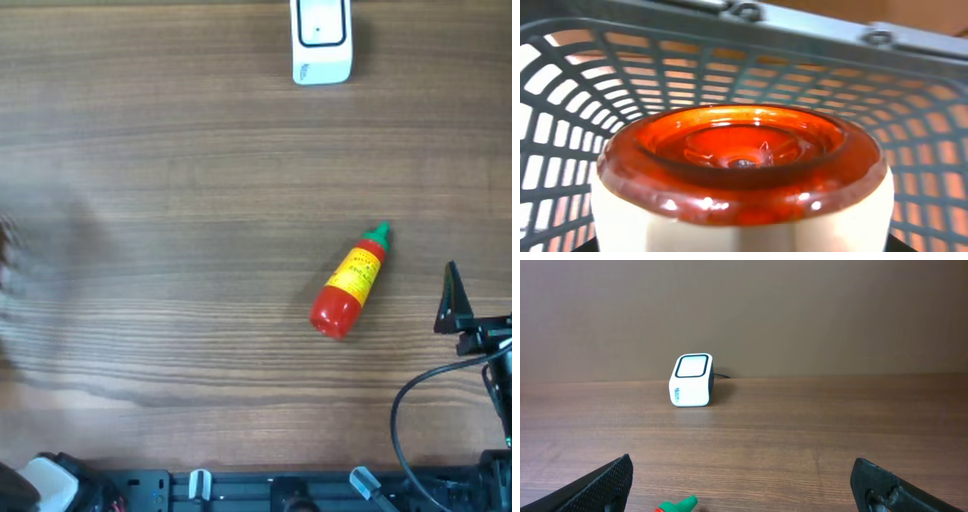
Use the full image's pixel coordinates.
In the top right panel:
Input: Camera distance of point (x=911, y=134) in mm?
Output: 271
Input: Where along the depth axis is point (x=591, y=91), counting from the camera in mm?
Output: 216
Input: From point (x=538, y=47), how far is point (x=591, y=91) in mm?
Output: 67
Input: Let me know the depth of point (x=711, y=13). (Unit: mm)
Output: 137
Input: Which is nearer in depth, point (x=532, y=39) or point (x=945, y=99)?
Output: point (x=532, y=39)
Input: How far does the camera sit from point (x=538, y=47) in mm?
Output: 152
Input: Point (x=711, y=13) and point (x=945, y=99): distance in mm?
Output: 247
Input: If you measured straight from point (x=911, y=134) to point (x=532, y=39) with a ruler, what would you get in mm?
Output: 366
